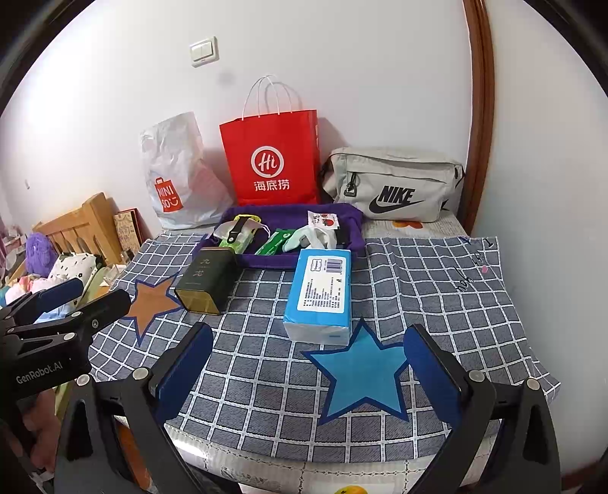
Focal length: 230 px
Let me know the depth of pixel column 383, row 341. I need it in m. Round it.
About 0.32 m
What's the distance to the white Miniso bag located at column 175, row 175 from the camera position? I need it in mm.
About 490 mm
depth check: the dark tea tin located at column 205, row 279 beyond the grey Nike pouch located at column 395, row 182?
No
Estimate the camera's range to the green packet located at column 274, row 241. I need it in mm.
About 521 mm
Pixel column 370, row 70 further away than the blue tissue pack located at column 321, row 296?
Yes
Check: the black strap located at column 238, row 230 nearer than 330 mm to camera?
No
